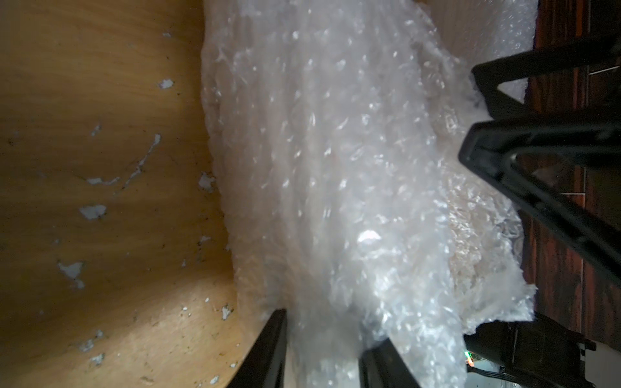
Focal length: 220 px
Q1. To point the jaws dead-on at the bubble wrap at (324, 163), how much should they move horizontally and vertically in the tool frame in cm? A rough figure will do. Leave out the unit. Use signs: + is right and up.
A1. [+0, +7]

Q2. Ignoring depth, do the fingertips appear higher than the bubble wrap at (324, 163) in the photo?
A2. no

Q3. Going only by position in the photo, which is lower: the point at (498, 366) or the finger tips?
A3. the point at (498, 366)

